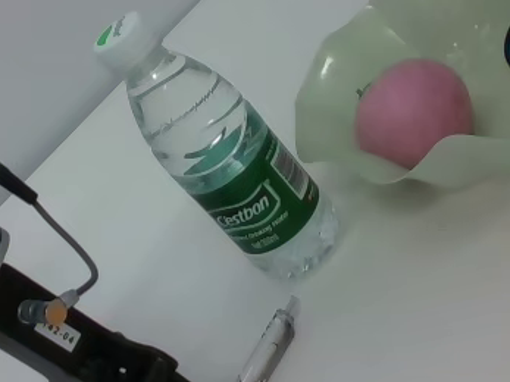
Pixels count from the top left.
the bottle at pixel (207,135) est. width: 5.8cm
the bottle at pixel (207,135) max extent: 17.9cm
